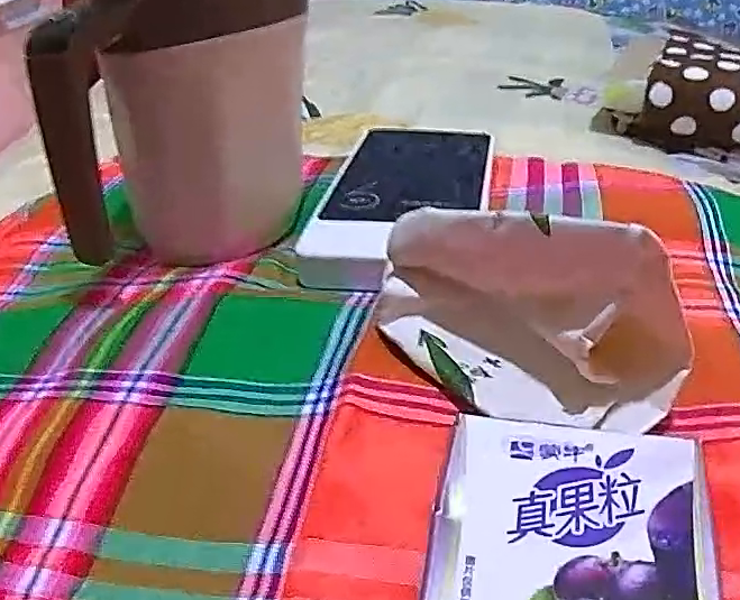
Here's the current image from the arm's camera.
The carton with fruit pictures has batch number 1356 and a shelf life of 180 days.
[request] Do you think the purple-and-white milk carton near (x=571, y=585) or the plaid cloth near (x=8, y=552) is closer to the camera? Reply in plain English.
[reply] The purple-and-white milk carton is closer to the camera.
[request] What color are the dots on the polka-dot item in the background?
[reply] White
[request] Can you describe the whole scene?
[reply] A colorful plaid cloth is spread out with a handled container, a device with a dark screen, a crumpled wrapper and a carton with fruit pictures on it. Behind the cloth is a pale patterned fabric, with a polka-dot item off to the right.
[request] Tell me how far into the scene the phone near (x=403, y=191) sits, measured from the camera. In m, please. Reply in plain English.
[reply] It's roughly 0.298 m from the lens.
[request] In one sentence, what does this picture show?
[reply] The picture shows a few everyday items, including a drink carton and a handled container, sitting on a brightly colored plaid cloth.
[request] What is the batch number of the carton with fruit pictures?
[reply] 1356
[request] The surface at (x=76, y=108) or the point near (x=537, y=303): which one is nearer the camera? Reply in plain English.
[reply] The point near (x=537, y=303).
